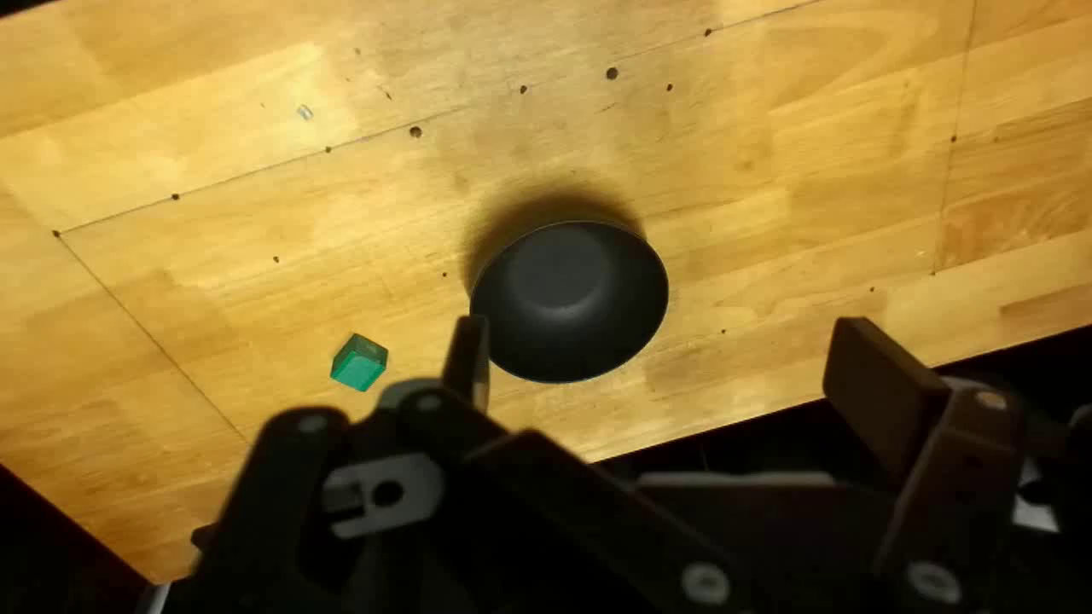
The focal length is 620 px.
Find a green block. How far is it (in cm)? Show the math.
Pixel: (362, 356)
Opposite edges: (348, 386), (370, 341)
Size in pixels = √((370 − 348)² + (386 − 341)²) = 50 px
Physical size ≈ 4.8 cm
Depth = focal length × physical size ÷ size in pixels = 620 × 4.8 ÷ 50 = 59.5 cm
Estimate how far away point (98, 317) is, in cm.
54.1
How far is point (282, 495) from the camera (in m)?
0.09
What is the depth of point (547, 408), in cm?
68.0
